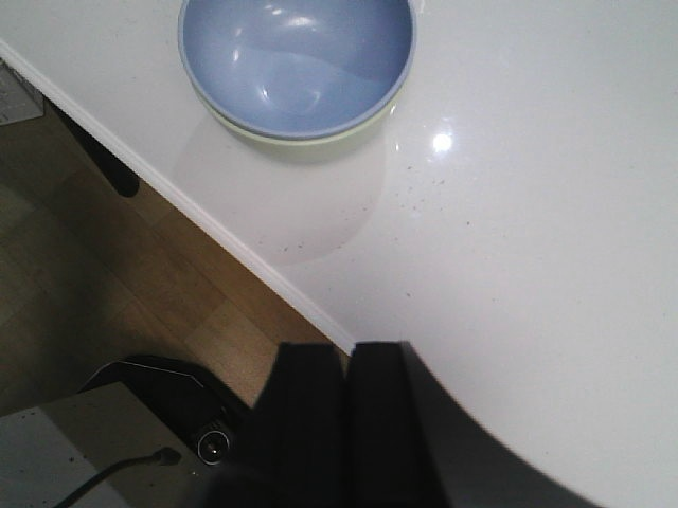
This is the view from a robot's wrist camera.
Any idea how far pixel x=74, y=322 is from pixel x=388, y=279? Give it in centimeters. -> About 111 centimeters
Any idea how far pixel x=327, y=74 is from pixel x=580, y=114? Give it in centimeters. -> About 18 centimeters
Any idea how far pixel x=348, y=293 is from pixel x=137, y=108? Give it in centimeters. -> About 20 centimeters
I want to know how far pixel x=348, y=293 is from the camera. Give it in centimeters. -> About 32 centimeters
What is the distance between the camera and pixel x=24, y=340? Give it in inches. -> About 47 inches
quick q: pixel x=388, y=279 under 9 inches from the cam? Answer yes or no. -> No
